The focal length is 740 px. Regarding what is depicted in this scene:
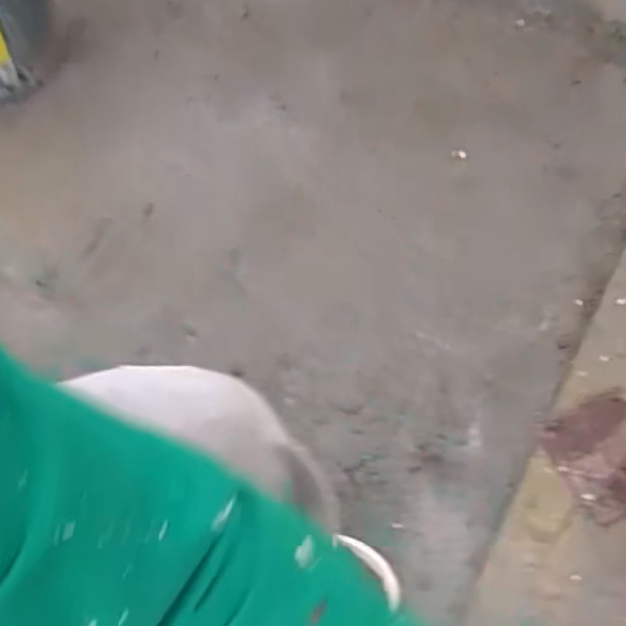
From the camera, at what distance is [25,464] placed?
23.9 centimetres

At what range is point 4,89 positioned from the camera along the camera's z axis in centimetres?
112.4

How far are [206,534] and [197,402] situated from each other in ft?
0.296

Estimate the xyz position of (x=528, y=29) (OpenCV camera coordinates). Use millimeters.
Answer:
(369, -492, 1279)

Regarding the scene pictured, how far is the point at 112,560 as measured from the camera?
0.251 metres

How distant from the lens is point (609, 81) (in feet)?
3.834

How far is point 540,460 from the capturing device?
821 millimetres

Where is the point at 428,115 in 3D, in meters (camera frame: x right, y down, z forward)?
(0.178, -0.312, 1.158)

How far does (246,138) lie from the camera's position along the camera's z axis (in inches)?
43.27

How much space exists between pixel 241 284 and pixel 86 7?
759mm

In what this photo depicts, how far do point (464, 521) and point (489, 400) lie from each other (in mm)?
156

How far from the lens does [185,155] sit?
108.1 centimetres

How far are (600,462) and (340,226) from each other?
46.8cm

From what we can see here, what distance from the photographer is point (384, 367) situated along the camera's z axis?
0.962 m

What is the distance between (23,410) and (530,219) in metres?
0.957

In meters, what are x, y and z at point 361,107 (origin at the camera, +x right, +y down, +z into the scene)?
(0.074, -0.328, 1.169)

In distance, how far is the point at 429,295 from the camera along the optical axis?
103.2cm

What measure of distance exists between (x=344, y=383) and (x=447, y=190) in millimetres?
350
